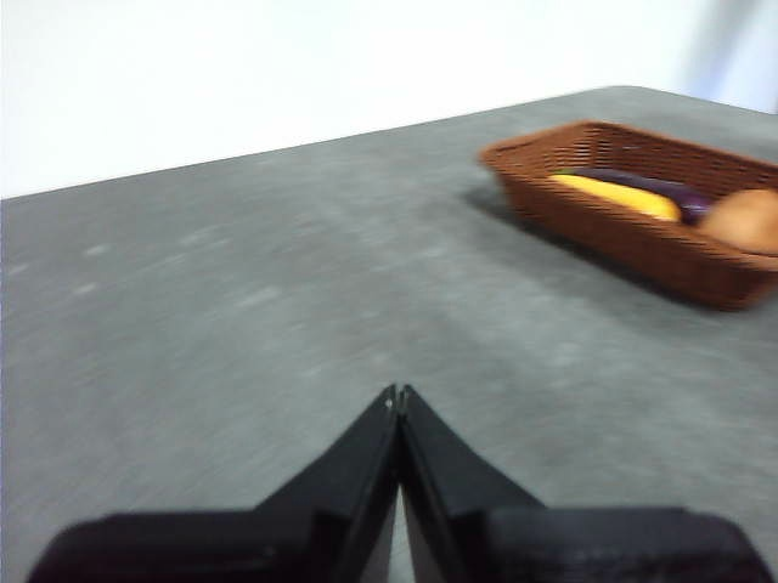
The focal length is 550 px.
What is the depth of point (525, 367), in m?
0.36
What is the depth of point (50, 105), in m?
0.59
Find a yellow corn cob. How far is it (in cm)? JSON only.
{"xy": [644, 201], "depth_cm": 44.7}
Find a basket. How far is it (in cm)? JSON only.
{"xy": [725, 278], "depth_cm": 37.9}
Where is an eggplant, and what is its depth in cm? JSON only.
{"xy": [693, 203], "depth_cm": 45.2}
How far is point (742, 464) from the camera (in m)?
0.29
